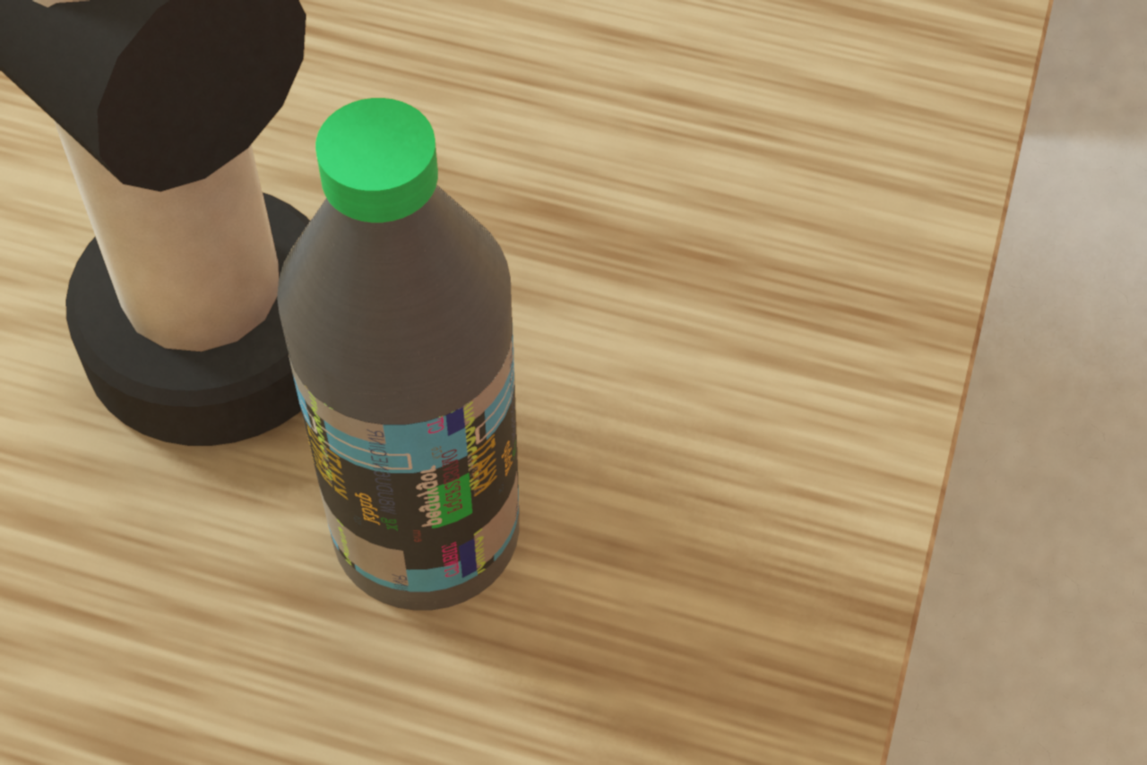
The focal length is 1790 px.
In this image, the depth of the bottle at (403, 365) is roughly 18.9 in.
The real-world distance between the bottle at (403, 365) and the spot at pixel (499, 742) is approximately 6.3 in.
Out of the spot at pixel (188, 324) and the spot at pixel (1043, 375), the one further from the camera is the spot at pixel (1043, 375).
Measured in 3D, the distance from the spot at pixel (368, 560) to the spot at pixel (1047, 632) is 39.6 in.
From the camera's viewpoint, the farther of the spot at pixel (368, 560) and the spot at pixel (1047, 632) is the spot at pixel (1047, 632).
